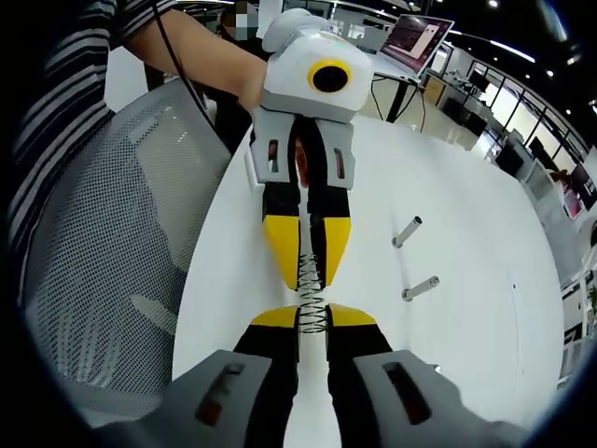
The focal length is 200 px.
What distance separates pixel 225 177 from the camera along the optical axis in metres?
0.287

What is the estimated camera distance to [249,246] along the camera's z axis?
22.6 centimetres

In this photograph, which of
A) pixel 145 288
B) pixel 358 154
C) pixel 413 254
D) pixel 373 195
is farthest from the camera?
pixel 358 154

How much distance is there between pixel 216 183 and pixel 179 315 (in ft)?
0.675

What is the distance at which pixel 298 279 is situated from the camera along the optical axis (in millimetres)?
123

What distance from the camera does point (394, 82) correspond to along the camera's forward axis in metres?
3.454

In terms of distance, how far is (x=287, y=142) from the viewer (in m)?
0.130

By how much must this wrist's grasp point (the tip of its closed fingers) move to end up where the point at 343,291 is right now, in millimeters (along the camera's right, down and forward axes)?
(38, 17, 82)

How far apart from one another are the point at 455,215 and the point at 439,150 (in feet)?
0.848

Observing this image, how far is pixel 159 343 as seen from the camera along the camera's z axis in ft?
0.504

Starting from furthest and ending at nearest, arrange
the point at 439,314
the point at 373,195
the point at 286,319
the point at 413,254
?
the point at 373,195 → the point at 413,254 → the point at 439,314 → the point at 286,319

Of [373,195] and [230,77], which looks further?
[373,195]

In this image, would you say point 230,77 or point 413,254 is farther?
point 413,254

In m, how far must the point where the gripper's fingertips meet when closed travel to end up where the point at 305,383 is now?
0.099

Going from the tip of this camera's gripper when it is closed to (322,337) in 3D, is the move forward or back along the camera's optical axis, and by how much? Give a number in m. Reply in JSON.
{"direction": "forward", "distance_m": 0.050}

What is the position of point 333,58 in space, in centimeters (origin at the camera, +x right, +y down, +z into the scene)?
(1.6, -9.5, 8.6)

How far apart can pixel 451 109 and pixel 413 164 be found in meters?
4.807

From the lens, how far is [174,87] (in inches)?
7.17

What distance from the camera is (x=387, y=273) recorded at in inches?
8.84

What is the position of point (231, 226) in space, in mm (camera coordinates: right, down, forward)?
(-94, 7, 240)

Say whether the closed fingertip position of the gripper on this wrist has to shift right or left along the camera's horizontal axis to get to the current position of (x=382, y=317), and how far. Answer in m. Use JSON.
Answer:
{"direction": "right", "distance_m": 0.083}

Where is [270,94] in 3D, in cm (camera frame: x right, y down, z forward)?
(-2.4, -8.5, 11.3)

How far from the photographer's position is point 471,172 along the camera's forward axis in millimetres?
428

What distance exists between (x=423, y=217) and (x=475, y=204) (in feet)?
0.704

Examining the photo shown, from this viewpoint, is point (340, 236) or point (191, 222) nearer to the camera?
point (340, 236)

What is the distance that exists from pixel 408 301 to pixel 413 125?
302.4 centimetres

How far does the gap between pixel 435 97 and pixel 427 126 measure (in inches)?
78.77
